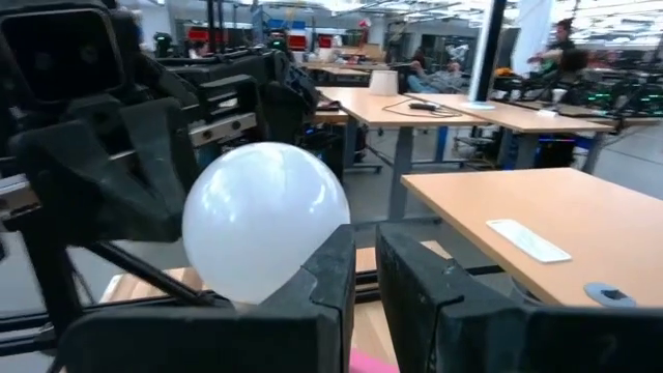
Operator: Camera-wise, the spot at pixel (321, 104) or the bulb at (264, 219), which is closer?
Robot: bulb at (264, 219)
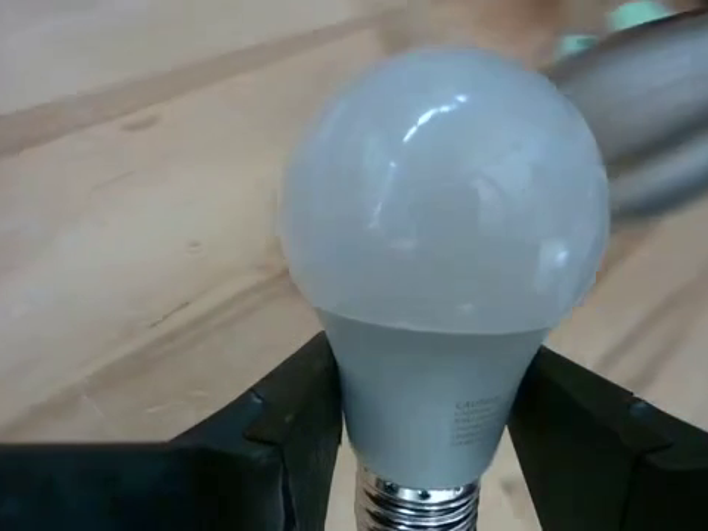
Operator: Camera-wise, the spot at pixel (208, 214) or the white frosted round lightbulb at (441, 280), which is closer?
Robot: white frosted round lightbulb at (441, 280)
